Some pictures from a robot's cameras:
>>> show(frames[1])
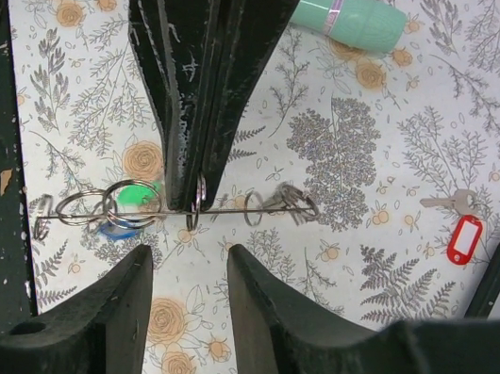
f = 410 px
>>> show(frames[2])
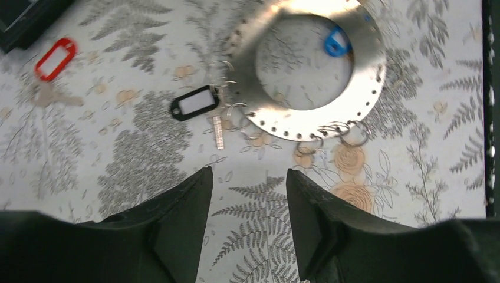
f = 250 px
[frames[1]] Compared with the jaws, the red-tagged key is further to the right in the image.
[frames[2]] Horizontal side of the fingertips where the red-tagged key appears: left
